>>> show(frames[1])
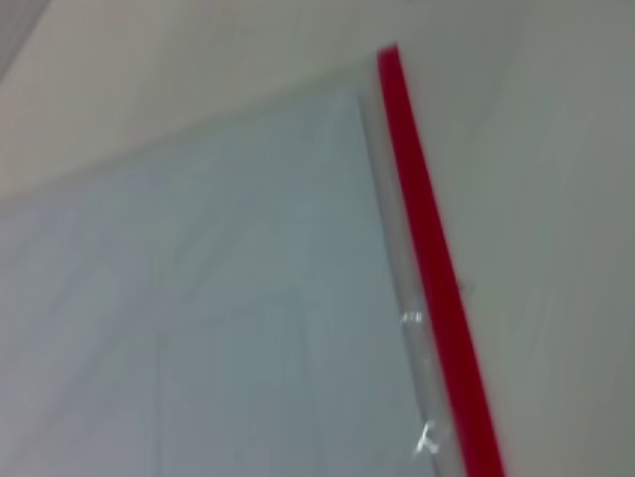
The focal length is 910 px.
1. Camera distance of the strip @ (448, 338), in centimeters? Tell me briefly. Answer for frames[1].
Estimated at 27.5 cm.
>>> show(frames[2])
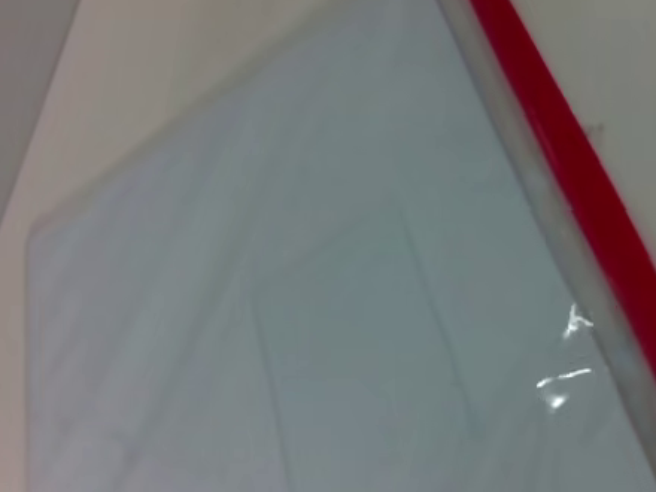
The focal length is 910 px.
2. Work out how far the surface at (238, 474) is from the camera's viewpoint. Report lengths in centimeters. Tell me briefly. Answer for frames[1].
It's about 28.5 cm away.
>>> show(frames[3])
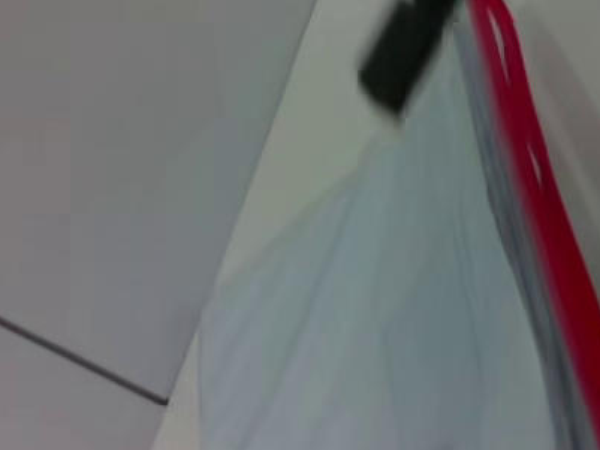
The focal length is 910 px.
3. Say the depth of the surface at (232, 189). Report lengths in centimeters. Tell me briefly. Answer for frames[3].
I'd estimate 45.9 cm.
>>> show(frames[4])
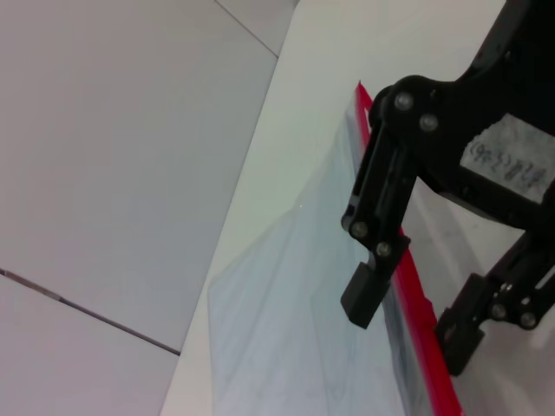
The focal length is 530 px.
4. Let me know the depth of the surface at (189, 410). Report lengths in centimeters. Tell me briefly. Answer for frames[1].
Somewhere near 30.7 cm.
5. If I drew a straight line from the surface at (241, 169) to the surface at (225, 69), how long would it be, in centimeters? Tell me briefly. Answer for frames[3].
That's roughly 5.1 cm.
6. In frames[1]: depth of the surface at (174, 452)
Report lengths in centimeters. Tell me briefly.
30.1 cm, roughly.
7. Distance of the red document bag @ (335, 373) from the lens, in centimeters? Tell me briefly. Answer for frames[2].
24.7 cm from the camera.
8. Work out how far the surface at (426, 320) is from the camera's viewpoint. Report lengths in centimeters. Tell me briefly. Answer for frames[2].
Approximately 23.4 cm.
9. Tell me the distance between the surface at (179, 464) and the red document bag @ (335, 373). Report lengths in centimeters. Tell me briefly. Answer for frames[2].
Around 6.4 cm, point to point.
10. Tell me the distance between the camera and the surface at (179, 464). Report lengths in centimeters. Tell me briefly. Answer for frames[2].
The camera is 27.7 cm from the surface at (179, 464).
